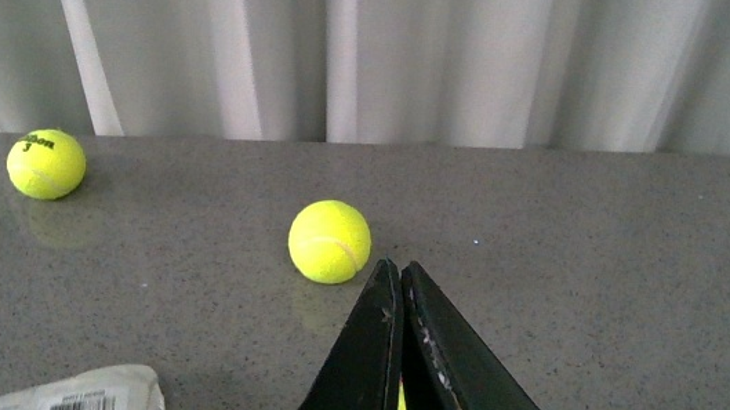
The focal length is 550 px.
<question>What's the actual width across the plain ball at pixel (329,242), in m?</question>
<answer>Close to 0.07m.</answer>
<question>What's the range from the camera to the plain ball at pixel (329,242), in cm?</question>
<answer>Roughly 43cm.</answer>
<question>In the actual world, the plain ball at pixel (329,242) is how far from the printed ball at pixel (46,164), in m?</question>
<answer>0.30m</answer>
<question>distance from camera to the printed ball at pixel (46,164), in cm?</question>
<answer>52cm, roughly.</answer>
